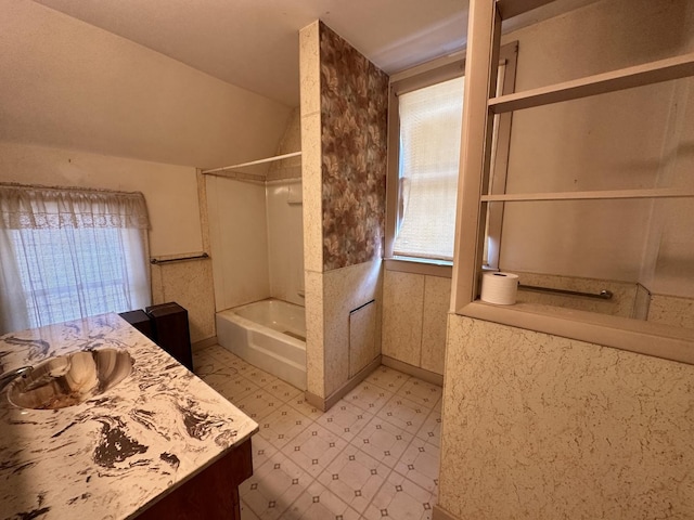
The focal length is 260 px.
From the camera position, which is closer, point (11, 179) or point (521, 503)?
point (521, 503)

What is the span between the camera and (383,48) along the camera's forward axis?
6.07ft

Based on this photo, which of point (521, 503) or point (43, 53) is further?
point (43, 53)

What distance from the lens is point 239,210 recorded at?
300 centimetres

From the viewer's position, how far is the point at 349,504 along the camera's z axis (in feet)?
4.29

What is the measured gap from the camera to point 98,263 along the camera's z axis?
7.04 feet

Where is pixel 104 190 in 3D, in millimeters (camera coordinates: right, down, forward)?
(-1962, -566, 2109)

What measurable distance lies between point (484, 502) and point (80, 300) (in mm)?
2941

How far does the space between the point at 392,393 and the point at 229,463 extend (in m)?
1.67

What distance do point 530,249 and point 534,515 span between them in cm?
138

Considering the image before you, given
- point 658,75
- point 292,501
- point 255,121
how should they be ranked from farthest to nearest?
point 255,121
point 292,501
point 658,75

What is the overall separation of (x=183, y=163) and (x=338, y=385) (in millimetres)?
2508

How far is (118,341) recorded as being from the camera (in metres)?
1.26

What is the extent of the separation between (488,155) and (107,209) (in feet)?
8.95

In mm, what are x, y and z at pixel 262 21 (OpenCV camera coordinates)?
(-500, -1422, 1550)

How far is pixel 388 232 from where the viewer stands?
237 centimetres

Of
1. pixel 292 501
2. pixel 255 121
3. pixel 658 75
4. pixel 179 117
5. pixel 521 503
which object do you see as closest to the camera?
pixel 658 75

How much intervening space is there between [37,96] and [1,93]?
0.47ft

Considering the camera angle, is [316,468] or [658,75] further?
[316,468]

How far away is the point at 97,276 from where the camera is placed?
2.15m

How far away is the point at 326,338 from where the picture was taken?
6.15ft

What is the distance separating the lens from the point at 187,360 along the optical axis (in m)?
2.29

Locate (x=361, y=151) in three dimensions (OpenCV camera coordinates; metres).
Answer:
(0.11, -0.84, 2.01)
